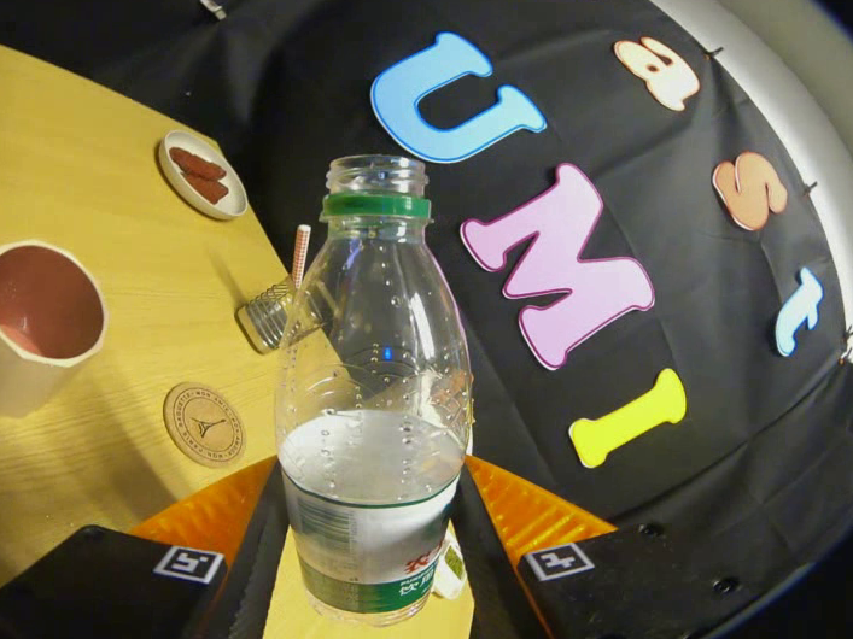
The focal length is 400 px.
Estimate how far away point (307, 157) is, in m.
0.758
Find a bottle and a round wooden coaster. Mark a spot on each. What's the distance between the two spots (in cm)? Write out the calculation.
Bottle: pixel (377, 358), depth: about 9.7 cm
Round wooden coaster: pixel (204, 424), depth: about 29.6 cm
Offset across the image: about 17.7 cm
Depth offset = 29.6 - 9.7 = 19.9 cm
Straight-line distance = sqrt(offset across the image^2 + depth offset^2) = sqrt(17.7^2 + 19.9^2) = 26.6 cm
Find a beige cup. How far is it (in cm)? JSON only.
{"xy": [33, 322], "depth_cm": 18.1}
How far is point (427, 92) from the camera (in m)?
0.693
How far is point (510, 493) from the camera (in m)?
0.104
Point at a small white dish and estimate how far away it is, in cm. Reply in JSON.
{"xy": [232, 201], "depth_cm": 70.2}
